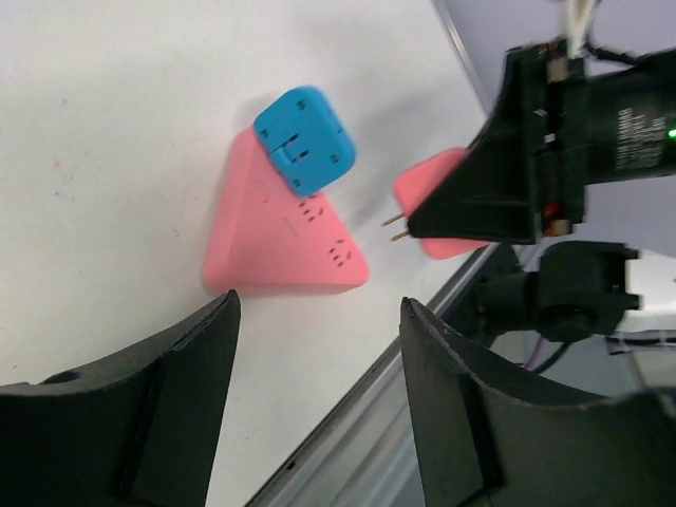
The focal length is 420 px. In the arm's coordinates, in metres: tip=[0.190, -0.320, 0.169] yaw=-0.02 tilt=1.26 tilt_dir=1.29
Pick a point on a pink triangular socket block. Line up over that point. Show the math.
Pink triangular socket block: at (278, 242)
Spot straight below the gripper: (177, 335)
Gap right in the picture ~ 0.046 m
Gap up in the picture ~ 0.063 m
Picture right, in the arm's axes = (cos(yaw), sin(yaw)) = (cos(-0.02), sin(-0.02)) = (1.000, -0.020)
Picture up, in the arm's axes = (-sin(yaw), cos(yaw)) = (0.020, 1.000)
Move = gap right * picture right + gap up * picture up = 0.046 * (1.000, -0.020) + 0.063 * (0.020, 1.000) = (0.047, 0.062) m
Target = tip + move = (0.190, -0.320) + (0.047, 0.062) = (0.237, -0.258) m
Length of the move = sqrt(0.047**2 + 0.062**2) = 0.078 m
Lined up before moving (within 0.02 m)? 0.078 >= 0.02, so no
